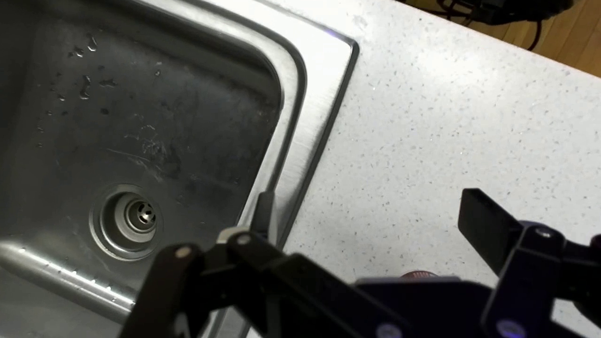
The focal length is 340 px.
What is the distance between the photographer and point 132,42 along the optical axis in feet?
1.455

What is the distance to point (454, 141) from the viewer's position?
307 mm

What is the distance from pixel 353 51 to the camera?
0.992 ft

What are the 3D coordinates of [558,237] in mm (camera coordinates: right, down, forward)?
(85, 23, 114)

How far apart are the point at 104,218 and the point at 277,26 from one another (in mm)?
386

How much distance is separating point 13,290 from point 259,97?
42.1 cm

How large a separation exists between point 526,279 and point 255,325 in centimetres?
7.8

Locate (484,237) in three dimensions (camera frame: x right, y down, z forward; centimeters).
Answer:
(7.4, 2.7, 13.9)

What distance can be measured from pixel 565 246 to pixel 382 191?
0.202 metres

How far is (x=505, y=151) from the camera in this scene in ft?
0.999

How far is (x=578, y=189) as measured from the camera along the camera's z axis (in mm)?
300

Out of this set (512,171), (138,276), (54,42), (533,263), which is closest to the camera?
(533,263)

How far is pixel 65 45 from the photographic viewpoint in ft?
1.456

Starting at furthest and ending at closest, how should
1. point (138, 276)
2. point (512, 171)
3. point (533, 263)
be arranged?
1. point (138, 276)
2. point (512, 171)
3. point (533, 263)

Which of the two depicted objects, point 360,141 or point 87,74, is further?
point 87,74

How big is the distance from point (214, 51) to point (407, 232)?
0.308 metres

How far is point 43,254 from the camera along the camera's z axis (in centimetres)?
49.7

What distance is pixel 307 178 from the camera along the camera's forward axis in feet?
1.018

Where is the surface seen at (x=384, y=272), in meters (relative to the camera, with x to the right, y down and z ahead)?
(0.077, 0.097, 0.322)

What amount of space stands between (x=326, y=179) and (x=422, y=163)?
87 millimetres

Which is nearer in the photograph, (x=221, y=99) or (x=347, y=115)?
(x=347, y=115)

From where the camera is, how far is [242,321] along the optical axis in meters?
0.335

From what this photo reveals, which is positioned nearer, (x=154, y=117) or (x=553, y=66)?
(x=553, y=66)
